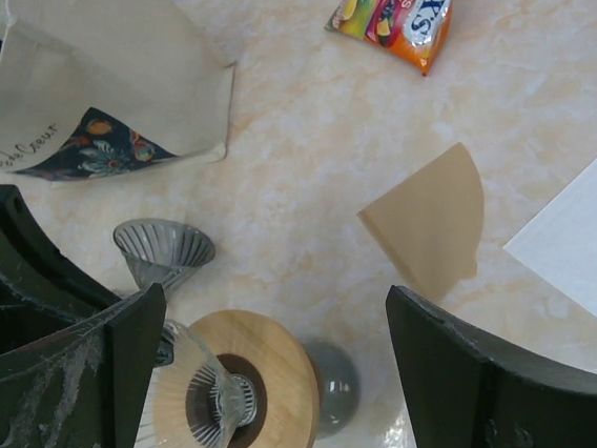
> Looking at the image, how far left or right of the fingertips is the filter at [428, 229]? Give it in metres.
Estimate: 0.136 m right.
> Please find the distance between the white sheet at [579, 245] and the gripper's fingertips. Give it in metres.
Estimated at 0.297 m.
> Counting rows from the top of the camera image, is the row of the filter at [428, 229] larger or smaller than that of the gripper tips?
The row number is smaller for the filter at [428, 229].
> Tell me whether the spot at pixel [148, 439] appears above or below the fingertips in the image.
In the image, the spot at pixel [148, 439] is below the fingertips.
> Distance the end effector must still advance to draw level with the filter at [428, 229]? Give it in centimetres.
17.0 cm from the fingertips.
